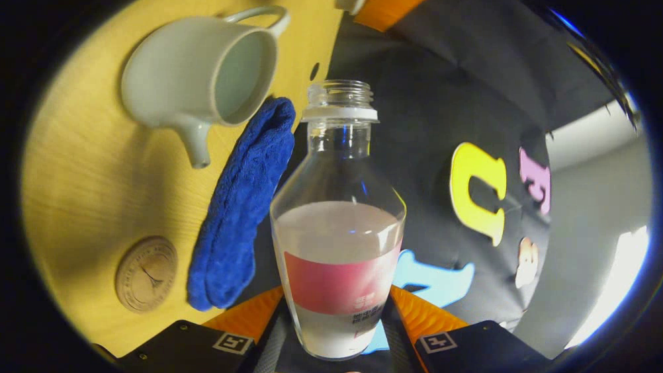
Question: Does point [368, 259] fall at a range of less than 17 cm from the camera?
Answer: Yep

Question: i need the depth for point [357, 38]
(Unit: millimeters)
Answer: The depth is 517 mm.

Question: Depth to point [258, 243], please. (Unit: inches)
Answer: Depth: 16.7 in.

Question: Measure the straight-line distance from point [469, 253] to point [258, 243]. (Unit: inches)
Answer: Straight line: 22.9 in.

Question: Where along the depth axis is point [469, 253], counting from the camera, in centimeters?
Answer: About 50.1 cm.

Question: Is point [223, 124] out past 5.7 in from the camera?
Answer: Nope

